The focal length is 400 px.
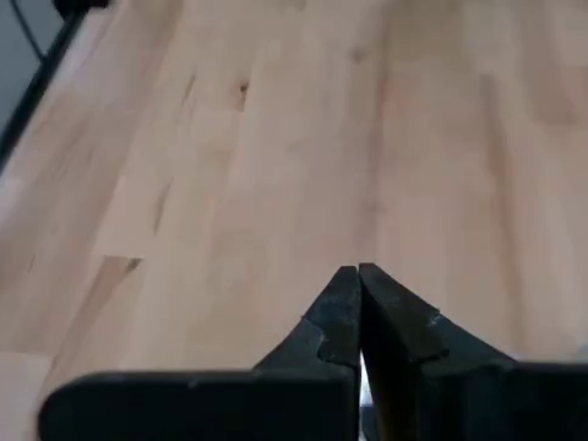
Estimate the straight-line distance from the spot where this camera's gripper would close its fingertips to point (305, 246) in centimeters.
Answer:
19.0

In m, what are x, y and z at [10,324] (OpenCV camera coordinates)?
(-0.189, 0.069, 0.280)

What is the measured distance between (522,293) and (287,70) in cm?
28.0

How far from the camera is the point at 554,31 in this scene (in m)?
0.398

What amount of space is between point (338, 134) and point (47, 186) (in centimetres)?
24.0

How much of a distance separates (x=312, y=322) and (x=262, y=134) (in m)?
0.293

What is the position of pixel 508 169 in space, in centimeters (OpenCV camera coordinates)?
(18.1, -4.3, 32.3)

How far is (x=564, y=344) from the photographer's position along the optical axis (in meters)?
0.258

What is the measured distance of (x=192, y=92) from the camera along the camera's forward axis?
37.1 centimetres

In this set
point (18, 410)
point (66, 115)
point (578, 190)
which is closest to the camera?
point (18, 410)

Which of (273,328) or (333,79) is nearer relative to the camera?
(273,328)

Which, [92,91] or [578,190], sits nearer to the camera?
[578,190]

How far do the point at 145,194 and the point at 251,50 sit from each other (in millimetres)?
179

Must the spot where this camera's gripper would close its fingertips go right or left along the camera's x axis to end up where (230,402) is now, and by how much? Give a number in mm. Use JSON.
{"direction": "left", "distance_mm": 24}

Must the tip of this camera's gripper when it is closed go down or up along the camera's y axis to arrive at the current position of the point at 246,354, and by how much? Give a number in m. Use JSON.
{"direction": "down", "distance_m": 0.070}

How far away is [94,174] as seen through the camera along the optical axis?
0.333m

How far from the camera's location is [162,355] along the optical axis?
0.266m

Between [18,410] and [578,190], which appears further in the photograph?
[578,190]

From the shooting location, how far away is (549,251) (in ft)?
0.947

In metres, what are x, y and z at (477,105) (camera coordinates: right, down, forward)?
(0.169, -0.106, 0.356)

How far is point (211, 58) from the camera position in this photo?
39.1 cm

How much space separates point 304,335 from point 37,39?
46.9cm

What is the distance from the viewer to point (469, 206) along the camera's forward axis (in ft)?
1.013

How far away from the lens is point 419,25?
1.337 ft

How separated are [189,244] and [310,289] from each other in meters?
0.096

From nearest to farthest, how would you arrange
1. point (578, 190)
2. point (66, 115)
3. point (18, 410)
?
point (18, 410), point (578, 190), point (66, 115)

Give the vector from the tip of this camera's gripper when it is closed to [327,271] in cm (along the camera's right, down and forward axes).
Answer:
(0.7, 1.8, 18.0)
